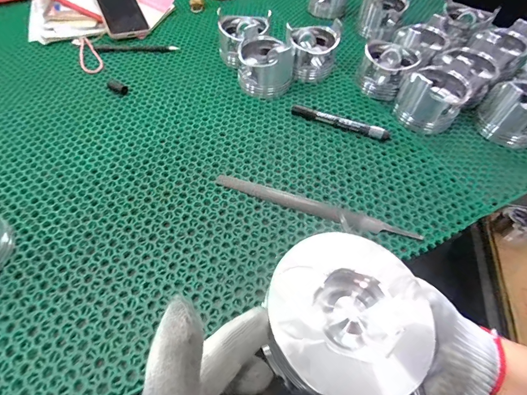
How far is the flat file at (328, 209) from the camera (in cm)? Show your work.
Edges: (216, 179), (421, 240)
True size: about 25.5 cm
Apparent size = sqrt((421 - 216)^2 + (240 - 179)^2) = 214 px
Focal length: about 310 px
Depth = focal length * true size / apparent size = 310 * 25.5 / 214 = 36.9 cm
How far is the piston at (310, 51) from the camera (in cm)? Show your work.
Edges: (314, 25), (314, 83)
True size: about 9.7 cm
Apparent size = 83 - 25 = 58 px
Depth = focal length * true size / apparent size = 310 * 9.7 / 58 = 51.8 cm
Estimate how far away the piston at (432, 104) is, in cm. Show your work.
Edges: (449, 68), (407, 128)
True size: about 10.8 cm
Apparent size = sqrt((449 - 407)^2 + (128 - 68)^2) = 73 px
Depth = focal length * true size / apparent size = 310 * 10.8 / 73 = 45.9 cm
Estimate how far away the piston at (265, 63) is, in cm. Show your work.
Edges: (265, 35), (265, 99)
True size: about 10.2 cm
Apparent size = 99 - 35 = 64 px
Depth = focal length * true size / apparent size = 310 * 10.2 / 64 = 49.4 cm
